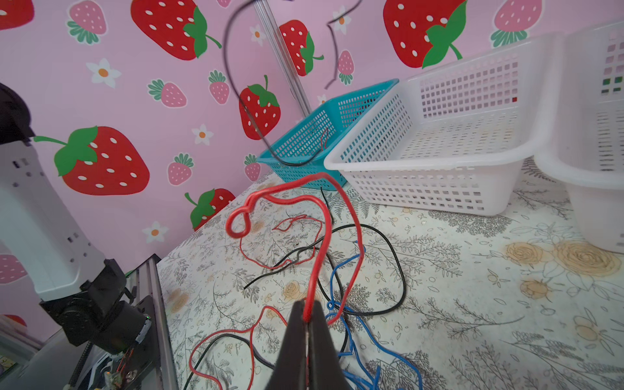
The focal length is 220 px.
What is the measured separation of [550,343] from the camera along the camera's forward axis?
17.3 cm

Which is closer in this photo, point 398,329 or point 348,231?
point 398,329

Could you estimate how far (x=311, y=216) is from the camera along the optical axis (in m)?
0.45

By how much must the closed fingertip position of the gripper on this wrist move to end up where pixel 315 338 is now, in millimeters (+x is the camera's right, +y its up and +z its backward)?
(3, 5, 24)

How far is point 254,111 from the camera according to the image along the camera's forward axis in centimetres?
80.6

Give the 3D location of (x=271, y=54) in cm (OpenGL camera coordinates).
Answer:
(-13.9, 47.6, -82.0)

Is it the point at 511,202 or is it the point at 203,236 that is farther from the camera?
the point at 203,236

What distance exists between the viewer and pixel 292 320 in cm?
8.0

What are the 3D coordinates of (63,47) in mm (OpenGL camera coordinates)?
(-570, 310, -507)

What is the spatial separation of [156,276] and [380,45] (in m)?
0.82

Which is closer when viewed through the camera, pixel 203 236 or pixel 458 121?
pixel 458 121

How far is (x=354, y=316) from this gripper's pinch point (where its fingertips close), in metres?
0.19

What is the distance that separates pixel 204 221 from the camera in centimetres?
74.2

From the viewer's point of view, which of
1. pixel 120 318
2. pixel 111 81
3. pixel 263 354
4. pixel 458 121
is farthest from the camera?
pixel 111 81

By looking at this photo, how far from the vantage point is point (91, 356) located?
40.4 cm

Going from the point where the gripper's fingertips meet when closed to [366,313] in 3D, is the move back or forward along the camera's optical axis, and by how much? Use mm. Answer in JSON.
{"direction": "forward", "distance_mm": 155}

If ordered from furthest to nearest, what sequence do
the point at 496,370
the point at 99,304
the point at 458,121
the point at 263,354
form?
the point at 458,121 > the point at 99,304 > the point at 263,354 > the point at 496,370

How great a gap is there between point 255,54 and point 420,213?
2.480ft

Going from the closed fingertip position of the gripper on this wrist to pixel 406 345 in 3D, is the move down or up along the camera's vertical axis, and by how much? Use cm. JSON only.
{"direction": "down", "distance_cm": 9.2}

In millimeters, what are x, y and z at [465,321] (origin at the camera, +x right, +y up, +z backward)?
(149, -117, -207)

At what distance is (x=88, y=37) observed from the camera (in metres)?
0.53

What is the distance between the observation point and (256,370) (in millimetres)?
260

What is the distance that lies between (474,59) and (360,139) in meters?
0.26

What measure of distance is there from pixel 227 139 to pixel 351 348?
0.70m

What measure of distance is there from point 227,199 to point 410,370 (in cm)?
70.7

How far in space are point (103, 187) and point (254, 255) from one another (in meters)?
0.47

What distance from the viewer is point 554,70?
0.26 metres
